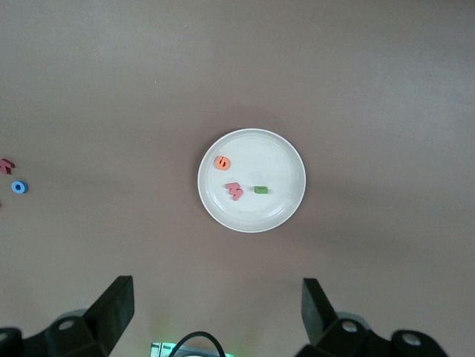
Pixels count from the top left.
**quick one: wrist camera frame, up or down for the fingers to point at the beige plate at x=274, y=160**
up

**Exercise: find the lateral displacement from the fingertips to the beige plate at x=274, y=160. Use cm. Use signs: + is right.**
8.0

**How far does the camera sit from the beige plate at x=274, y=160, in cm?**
53.4

